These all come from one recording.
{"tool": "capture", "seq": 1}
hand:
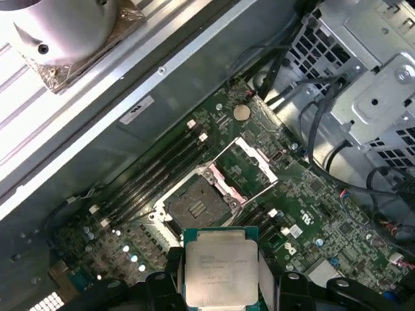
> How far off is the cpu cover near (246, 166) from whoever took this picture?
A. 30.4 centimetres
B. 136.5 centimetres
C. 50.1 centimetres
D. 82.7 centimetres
A. 30.4 centimetres
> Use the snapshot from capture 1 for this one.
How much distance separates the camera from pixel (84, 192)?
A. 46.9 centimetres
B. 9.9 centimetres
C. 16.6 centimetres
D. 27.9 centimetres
D. 27.9 centimetres
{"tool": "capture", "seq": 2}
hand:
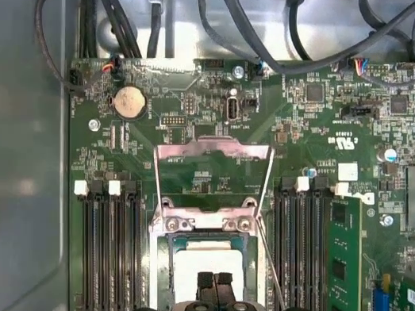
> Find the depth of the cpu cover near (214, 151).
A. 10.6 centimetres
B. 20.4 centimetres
B. 20.4 centimetres
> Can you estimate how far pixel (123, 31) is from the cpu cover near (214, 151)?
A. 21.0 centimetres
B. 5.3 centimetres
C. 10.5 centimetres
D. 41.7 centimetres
C. 10.5 centimetres
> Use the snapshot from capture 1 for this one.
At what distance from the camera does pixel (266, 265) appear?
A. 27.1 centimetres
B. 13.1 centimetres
B. 13.1 centimetres
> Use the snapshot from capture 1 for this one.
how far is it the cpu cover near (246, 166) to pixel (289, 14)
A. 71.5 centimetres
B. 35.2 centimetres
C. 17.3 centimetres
C. 17.3 centimetres
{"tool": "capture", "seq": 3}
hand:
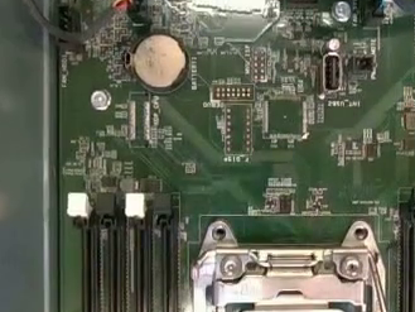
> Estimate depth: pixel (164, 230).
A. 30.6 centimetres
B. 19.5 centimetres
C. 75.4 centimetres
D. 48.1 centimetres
B. 19.5 centimetres
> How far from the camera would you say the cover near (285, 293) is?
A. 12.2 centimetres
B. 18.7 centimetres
B. 18.7 centimetres
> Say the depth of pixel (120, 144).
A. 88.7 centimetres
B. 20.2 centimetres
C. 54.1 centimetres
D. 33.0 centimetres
B. 20.2 centimetres
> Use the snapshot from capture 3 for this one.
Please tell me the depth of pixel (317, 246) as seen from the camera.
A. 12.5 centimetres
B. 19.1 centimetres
B. 19.1 centimetres
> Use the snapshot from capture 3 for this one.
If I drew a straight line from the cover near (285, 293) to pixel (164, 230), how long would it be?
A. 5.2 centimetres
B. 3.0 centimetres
A. 5.2 centimetres
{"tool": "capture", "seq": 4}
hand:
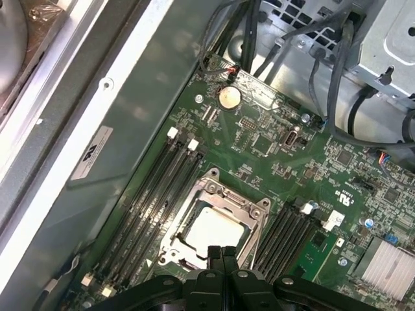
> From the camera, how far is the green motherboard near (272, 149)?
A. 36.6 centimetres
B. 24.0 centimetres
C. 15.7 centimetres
B. 24.0 centimetres
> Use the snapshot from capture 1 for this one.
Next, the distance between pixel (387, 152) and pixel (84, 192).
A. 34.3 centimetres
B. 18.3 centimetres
A. 34.3 centimetres
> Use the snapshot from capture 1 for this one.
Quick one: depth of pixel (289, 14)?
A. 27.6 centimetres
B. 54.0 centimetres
A. 27.6 centimetres
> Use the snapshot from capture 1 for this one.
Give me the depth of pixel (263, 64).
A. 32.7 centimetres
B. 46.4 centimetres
A. 32.7 centimetres
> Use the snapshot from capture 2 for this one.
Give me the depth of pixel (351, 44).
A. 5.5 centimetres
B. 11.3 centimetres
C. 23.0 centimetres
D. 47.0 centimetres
C. 23.0 centimetres
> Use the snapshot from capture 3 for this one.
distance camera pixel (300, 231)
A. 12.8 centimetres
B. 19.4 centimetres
B. 19.4 centimetres
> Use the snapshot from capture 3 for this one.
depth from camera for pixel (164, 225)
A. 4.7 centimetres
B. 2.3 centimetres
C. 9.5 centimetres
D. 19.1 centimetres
D. 19.1 centimetres
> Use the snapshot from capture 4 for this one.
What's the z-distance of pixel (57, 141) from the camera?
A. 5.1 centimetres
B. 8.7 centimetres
B. 8.7 centimetres
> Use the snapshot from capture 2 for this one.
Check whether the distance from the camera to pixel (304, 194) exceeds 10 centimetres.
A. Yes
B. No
A. Yes
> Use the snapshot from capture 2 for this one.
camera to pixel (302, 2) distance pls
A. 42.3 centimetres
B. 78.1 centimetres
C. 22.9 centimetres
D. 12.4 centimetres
C. 22.9 centimetres
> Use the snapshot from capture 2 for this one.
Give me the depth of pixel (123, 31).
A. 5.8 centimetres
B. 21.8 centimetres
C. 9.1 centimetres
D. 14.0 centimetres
B. 21.8 centimetres
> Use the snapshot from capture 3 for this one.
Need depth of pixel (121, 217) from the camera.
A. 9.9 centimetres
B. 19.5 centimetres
B. 19.5 centimetres
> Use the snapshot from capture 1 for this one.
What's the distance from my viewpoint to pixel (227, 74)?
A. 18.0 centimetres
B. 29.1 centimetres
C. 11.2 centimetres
B. 29.1 centimetres
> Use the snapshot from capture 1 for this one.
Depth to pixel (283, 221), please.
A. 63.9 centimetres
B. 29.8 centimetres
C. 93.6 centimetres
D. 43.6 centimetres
B. 29.8 centimetres
